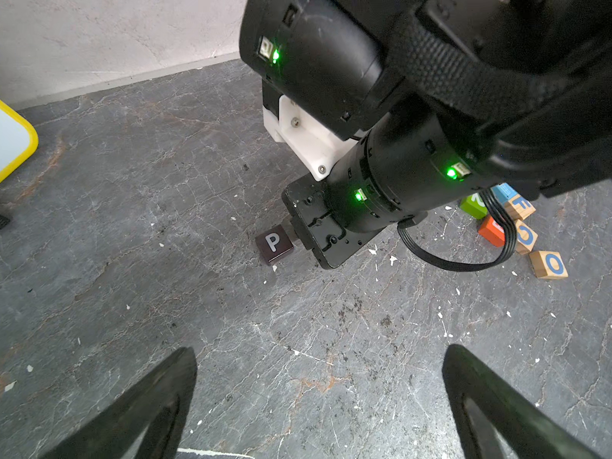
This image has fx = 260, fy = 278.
**Where along the depth axis is the spot at [495, 98], counting from the camera (centimetres)? Digits only.**
6.8

**What's the range from the camera to the spot at [334, 116] (centimetres)? Digits only.**
10.8

**How far does the camera sit from the spot at [273, 257] (centimetres)? Digits only.**
26.0

